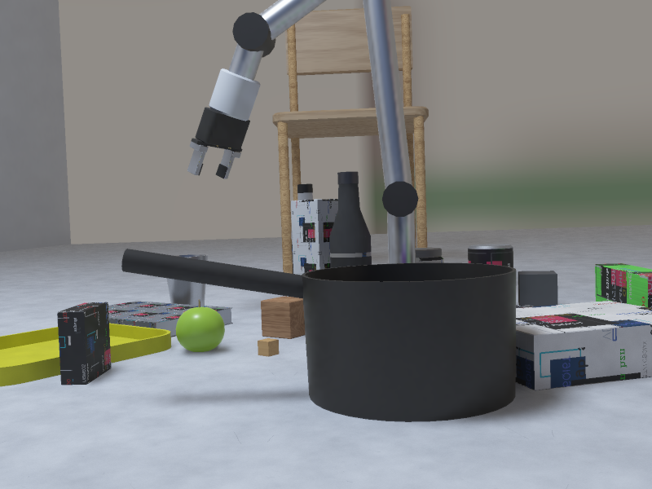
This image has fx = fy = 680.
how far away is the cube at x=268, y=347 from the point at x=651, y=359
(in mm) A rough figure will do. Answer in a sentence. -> A straight line from the point at x=651, y=359 to the cube at x=268, y=347 would be 423 millimetres long.
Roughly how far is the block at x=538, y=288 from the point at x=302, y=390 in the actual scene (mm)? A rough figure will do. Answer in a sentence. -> Going straight from the block at x=538, y=288 to the point at x=302, y=390 covers 599 millimetres.
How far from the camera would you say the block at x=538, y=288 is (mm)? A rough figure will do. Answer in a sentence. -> The block at x=538, y=288 appears at a camera distance of 1130 millimetres.
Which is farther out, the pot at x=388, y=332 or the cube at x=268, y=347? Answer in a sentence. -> Of the pair the pot at x=388, y=332 and the cube at x=268, y=347, the one farther out is the cube.
